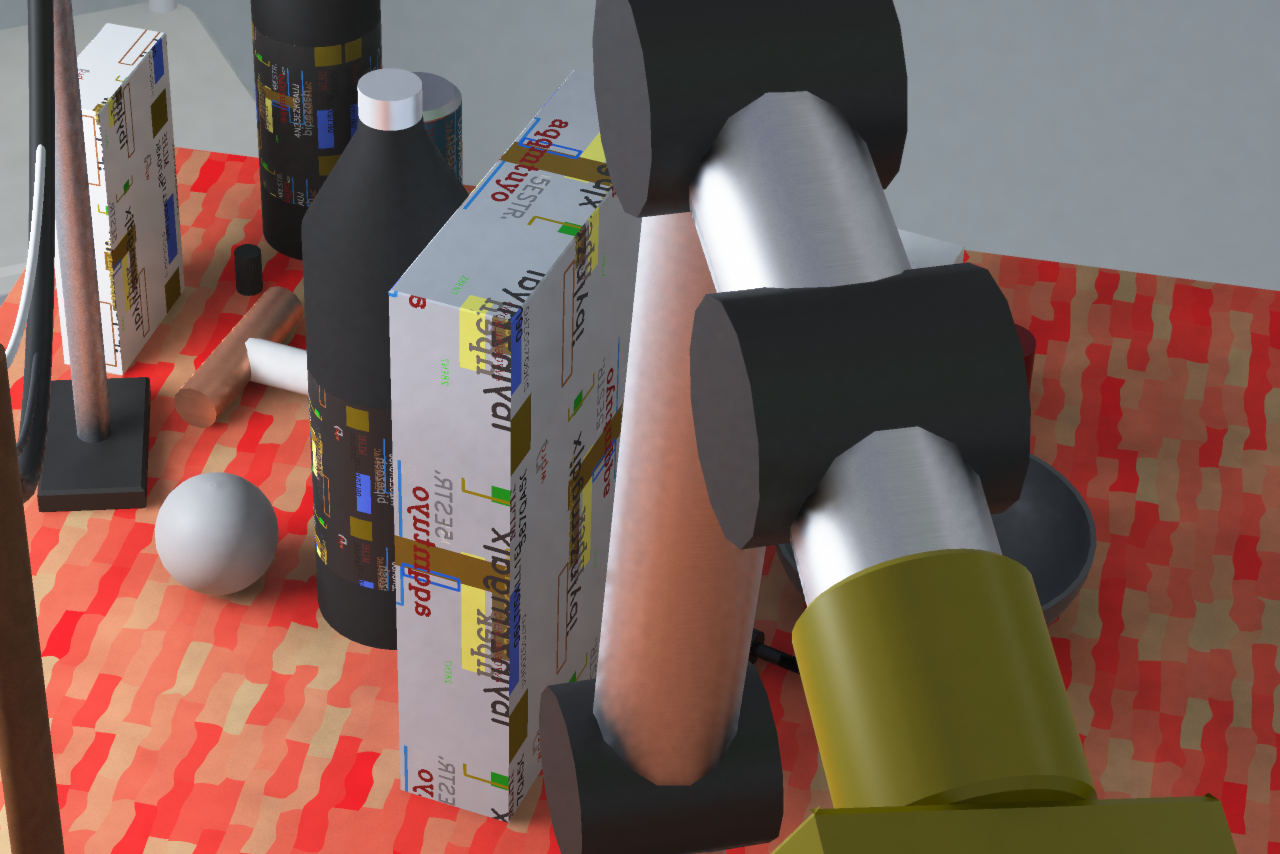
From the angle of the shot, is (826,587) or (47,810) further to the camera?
(47,810)

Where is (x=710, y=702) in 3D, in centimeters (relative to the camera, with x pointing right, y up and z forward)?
(2.8, -11.0, 120.7)

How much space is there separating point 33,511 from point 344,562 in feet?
0.688

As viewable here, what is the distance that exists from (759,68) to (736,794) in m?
0.387

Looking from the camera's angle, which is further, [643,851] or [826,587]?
[643,851]

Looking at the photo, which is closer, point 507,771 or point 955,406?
point 955,406

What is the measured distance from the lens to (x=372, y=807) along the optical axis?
1470mm

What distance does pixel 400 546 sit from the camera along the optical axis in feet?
4.546

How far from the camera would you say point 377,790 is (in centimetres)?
148.0

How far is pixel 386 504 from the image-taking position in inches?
59.24

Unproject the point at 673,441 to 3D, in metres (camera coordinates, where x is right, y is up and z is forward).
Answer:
(0.012, -0.005, 1.094)

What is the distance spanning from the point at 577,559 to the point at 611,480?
4.6 cm

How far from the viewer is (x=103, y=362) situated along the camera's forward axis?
1.645m

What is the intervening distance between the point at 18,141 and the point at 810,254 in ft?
6.602

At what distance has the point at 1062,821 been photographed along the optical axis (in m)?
0.858

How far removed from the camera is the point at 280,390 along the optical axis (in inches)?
68.46

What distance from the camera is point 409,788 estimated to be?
1476mm
